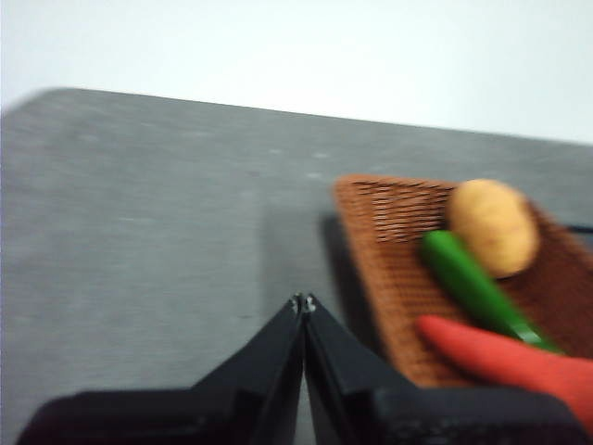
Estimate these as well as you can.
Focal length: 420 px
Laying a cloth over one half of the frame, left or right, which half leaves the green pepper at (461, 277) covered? right
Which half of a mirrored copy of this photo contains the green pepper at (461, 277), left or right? left
